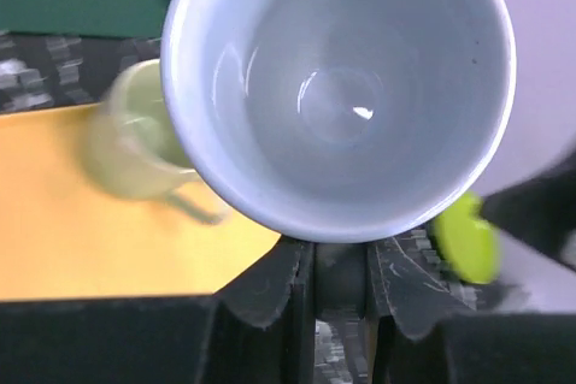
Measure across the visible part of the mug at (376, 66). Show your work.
Actual span ≈ 8.6 cm
Edges: (162, 66), (515, 66)
Span in pixels = 515 - 162 = 353 px
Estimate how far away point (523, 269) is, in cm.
80.6
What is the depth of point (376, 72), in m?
0.153
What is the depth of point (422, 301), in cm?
8.0
